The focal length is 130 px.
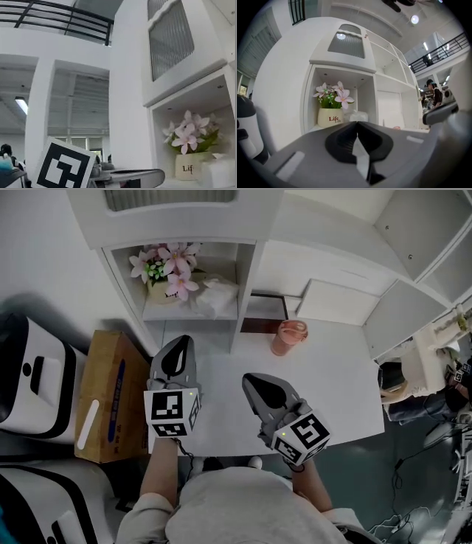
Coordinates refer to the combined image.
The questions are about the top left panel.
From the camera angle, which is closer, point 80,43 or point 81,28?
point 80,43

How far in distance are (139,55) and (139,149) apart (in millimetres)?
804

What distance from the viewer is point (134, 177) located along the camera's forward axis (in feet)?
0.537

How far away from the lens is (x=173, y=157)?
14.65 inches

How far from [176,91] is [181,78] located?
45 millimetres

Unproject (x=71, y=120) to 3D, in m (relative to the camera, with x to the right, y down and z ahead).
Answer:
(-1.399, 0.738, 4.147)

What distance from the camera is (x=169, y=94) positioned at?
1.148 feet

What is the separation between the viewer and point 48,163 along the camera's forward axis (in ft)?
0.487

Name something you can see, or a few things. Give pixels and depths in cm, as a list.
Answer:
- tissues [224,172]: 16.6 cm

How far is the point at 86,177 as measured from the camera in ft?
0.476

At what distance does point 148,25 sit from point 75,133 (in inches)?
181.91

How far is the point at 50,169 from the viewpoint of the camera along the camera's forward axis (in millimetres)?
146

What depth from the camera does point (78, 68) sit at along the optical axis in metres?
2.150

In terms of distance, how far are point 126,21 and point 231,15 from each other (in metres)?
1.638

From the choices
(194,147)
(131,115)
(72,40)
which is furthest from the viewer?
(72,40)

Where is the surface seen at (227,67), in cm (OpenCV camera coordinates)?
(20.2, -6.3, 20.1)

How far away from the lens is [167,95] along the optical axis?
358mm
